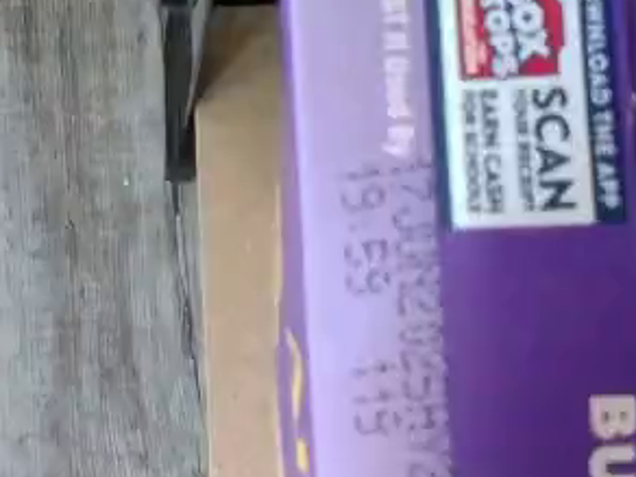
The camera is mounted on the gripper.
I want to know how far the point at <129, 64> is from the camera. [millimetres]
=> 393 millimetres
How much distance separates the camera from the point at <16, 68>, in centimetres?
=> 38.8 centimetres
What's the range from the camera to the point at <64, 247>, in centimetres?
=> 38.3 centimetres
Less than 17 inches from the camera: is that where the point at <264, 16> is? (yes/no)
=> Yes
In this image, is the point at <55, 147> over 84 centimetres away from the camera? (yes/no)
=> No
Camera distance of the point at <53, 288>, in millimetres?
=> 381 millimetres
